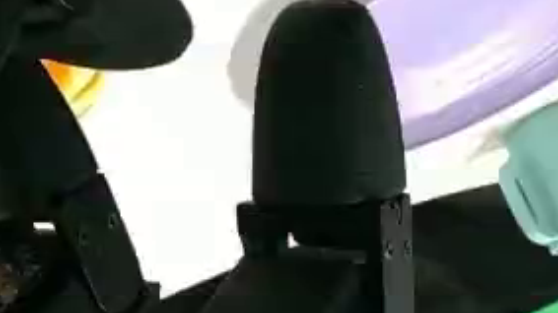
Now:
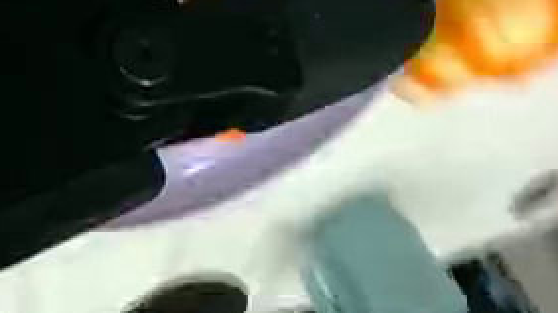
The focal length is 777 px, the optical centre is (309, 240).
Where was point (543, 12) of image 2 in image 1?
out of view
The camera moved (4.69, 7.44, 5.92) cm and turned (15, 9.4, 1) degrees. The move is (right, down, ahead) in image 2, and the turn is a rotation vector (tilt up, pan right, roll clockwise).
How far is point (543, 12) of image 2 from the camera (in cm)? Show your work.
In image 1: out of view, so can't triangulate
Depth ≈ 34.7 cm
